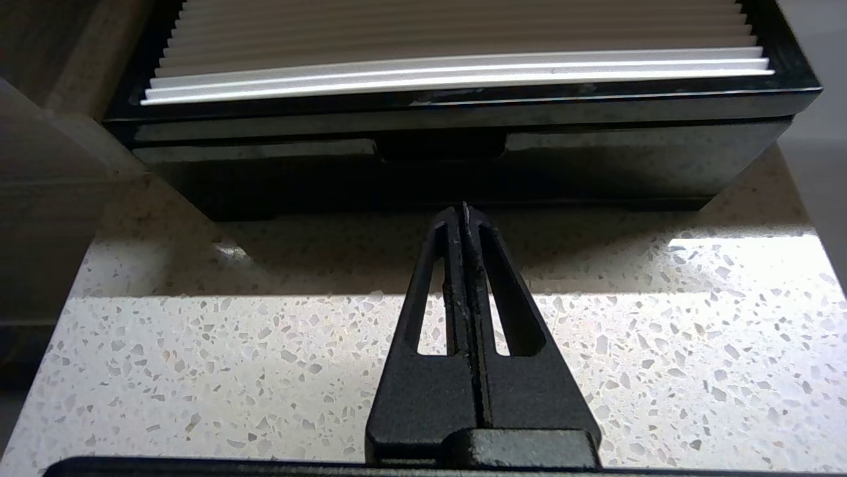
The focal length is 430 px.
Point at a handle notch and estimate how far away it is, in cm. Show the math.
Position in the image: (440, 144)
Edges: (376, 147), (505, 143)
Apparent span = √((505 − 376)² + (147 − 143)²) = 129 px
Real span ≈ 4.5 cm
Distance from the camera = focal length × real span / apparent span = 430 × 4.5 / 129 = 15.0 cm
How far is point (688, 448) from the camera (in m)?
0.141
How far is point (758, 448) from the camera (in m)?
0.139
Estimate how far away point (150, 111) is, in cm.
14.0
